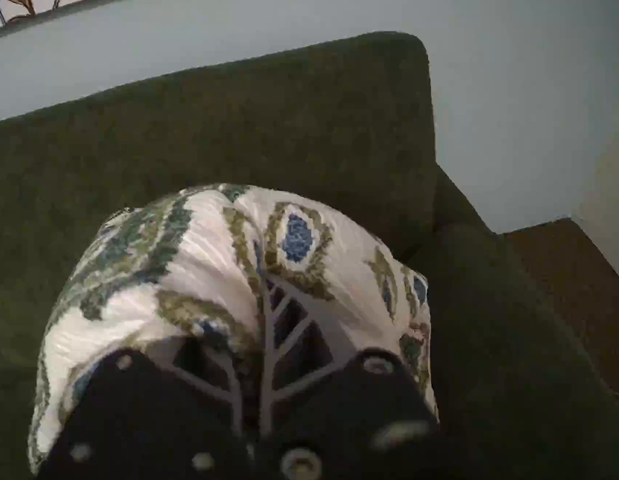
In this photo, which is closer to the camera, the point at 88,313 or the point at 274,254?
the point at 88,313

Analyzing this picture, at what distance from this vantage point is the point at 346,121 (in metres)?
0.468

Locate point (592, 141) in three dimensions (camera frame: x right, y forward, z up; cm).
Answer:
(99.9, 117.4, 31.7)

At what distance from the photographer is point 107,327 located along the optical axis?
0.268 feet

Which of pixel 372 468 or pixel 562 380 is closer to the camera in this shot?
pixel 372 468

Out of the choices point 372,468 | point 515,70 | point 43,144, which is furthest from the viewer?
point 515,70

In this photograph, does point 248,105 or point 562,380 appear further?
point 248,105

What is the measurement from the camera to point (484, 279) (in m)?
0.420

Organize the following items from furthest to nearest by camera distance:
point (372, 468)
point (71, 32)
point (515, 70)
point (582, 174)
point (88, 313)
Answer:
point (582, 174), point (515, 70), point (71, 32), point (88, 313), point (372, 468)

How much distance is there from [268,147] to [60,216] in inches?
12.52

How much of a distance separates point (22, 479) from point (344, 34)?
1.043m

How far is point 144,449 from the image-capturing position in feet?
0.185

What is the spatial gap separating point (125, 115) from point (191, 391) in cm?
46.9

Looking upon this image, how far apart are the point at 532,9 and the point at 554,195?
0.780m

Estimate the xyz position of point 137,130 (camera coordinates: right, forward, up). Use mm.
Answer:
(-229, 435, 144)

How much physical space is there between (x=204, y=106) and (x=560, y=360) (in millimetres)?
493

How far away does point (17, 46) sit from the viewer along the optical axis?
57.1cm

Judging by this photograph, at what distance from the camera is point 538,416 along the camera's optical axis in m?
0.319

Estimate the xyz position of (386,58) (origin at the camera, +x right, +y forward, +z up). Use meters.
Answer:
(0.110, 0.466, 0.243)

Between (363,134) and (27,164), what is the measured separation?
0.477 metres

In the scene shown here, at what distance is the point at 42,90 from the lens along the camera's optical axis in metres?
0.654

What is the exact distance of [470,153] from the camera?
109.1cm

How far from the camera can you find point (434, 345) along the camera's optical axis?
421mm
